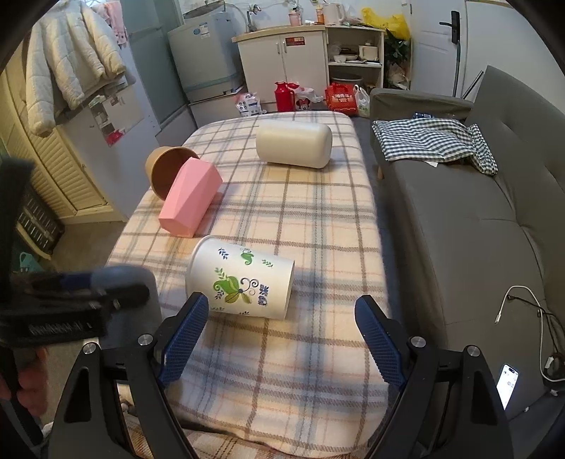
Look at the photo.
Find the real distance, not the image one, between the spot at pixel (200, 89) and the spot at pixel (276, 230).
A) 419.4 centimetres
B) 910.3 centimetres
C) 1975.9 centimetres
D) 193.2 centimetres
D)
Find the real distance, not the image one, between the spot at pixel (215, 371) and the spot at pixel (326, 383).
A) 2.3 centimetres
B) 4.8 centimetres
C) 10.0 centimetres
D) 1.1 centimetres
C)
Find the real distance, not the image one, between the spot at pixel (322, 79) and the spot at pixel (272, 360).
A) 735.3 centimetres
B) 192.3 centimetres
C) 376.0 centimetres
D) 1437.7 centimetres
B)
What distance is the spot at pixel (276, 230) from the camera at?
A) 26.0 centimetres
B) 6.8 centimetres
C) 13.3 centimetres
A)
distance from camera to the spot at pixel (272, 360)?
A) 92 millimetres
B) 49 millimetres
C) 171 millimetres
C)
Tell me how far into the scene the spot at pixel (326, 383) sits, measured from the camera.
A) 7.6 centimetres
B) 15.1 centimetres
B)
